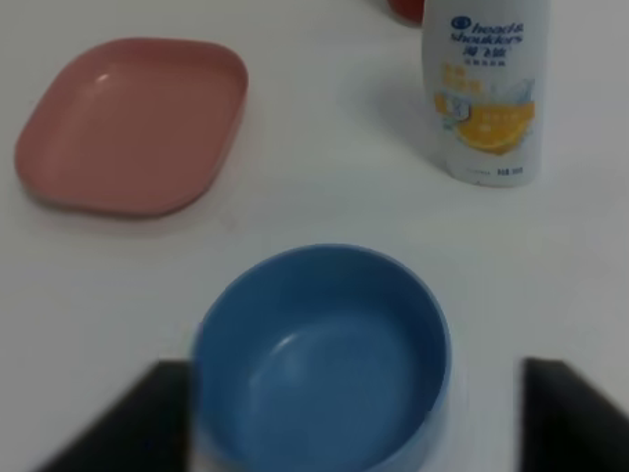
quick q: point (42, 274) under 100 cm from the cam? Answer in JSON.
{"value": true}

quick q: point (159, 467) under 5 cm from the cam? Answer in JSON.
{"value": false}

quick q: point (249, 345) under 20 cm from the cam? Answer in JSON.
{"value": false}

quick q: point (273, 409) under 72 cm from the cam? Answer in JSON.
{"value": true}

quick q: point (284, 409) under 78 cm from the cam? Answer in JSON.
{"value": true}

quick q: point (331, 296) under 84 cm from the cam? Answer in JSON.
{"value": true}

